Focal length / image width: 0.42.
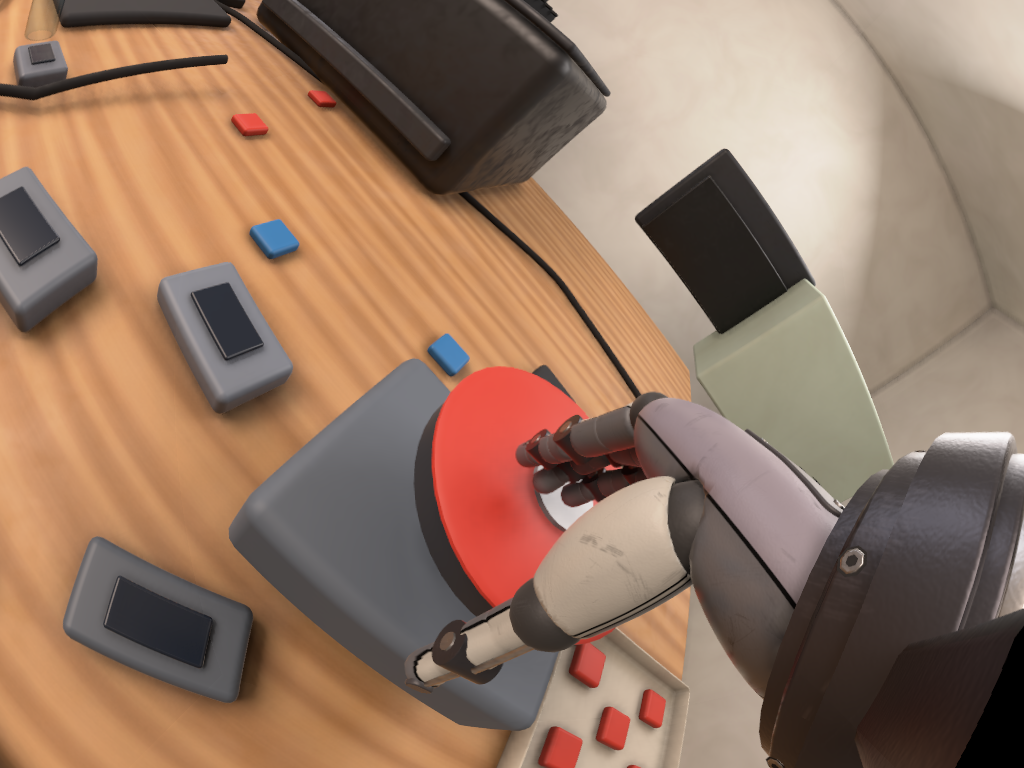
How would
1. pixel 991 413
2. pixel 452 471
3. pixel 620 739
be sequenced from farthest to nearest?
pixel 991 413, pixel 620 739, pixel 452 471

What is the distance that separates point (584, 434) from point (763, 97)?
246.1cm

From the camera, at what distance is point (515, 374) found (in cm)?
24.3

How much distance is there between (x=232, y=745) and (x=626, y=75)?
8.548 ft

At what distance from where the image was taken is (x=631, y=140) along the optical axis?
6.499 ft

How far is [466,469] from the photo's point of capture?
0.18 meters

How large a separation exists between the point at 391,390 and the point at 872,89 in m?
2.75

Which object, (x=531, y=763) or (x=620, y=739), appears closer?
(x=531, y=763)

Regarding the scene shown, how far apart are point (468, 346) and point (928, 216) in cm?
274.6

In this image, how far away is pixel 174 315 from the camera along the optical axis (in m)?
0.27

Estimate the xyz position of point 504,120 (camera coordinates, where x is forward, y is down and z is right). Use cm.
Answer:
(60.5, -42.5, -1.2)

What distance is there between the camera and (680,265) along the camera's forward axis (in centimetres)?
145.6

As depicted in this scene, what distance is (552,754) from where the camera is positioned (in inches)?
11.77

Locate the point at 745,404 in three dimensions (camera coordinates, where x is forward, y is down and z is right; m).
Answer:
(1.395, 0.074, 0.842)

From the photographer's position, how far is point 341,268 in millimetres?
470

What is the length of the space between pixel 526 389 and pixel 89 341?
0.34 meters

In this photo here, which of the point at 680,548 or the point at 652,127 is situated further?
the point at 652,127

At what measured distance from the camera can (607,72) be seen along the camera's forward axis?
1832mm

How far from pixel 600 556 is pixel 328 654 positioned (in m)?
0.29

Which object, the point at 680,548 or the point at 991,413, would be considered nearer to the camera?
the point at 680,548

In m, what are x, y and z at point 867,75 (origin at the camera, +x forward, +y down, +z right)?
(1.291, -1.640, 1.890)

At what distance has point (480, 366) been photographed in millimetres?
568

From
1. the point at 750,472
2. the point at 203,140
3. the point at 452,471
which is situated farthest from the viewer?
the point at 203,140
